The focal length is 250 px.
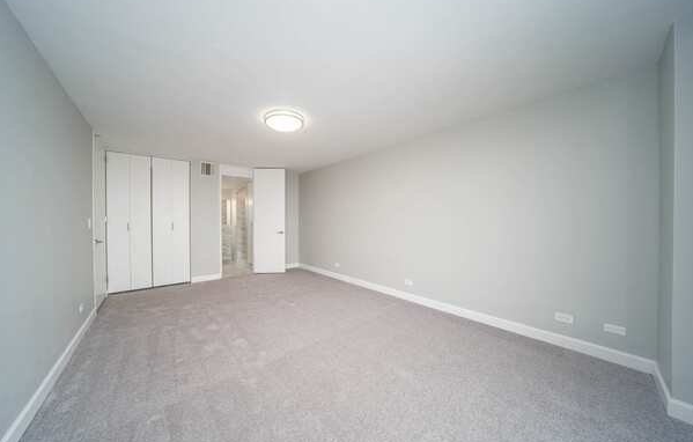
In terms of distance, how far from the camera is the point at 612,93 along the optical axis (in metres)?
2.39

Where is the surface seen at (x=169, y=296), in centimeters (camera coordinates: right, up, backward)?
(-305, -131, -408)

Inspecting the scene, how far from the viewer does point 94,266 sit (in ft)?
10.2

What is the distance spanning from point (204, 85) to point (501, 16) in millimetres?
2421

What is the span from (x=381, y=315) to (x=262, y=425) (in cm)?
216

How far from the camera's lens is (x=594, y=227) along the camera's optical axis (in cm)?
245

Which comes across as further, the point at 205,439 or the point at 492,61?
the point at 492,61

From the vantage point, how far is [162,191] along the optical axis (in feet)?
15.5

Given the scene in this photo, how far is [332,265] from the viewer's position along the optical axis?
5.67m

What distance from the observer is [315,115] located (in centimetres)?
300

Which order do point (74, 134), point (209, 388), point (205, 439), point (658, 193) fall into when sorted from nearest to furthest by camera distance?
point (205, 439), point (209, 388), point (658, 193), point (74, 134)

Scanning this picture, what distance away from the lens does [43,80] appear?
1887mm

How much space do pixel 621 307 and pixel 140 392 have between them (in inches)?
161

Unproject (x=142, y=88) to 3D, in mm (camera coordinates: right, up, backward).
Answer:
(-1971, 1271, -2324)

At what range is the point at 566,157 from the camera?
2612mm

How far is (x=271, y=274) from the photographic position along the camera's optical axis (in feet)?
19.1

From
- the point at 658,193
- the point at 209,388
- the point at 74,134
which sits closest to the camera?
the point at 209,388

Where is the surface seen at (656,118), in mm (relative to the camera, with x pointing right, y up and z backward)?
(2596, 855, -2196)

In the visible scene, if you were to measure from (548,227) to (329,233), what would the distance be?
158 inches

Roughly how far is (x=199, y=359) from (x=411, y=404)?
1897 mm

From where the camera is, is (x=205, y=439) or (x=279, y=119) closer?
(x=205, y=439)

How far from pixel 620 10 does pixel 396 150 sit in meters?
2.76

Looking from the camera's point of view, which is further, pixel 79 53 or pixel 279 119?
pixel 279 119
